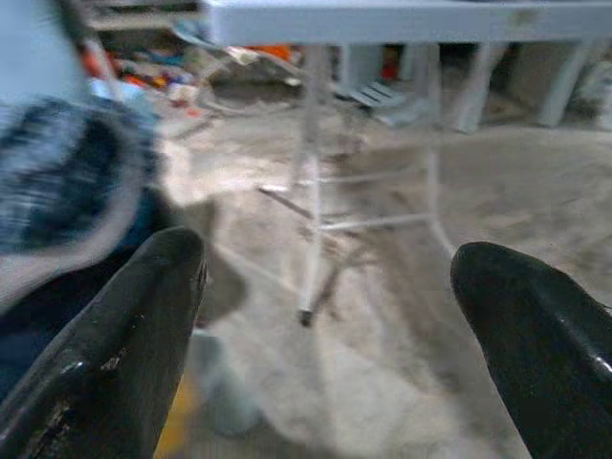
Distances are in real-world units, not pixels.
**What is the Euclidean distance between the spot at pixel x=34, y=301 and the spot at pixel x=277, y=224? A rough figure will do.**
39 inches

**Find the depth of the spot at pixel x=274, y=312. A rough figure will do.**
40 inches

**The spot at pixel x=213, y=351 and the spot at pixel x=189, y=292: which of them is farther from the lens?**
The spot at pixel x=213, y=351

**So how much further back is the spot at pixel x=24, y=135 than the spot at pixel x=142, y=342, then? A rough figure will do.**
9 inches

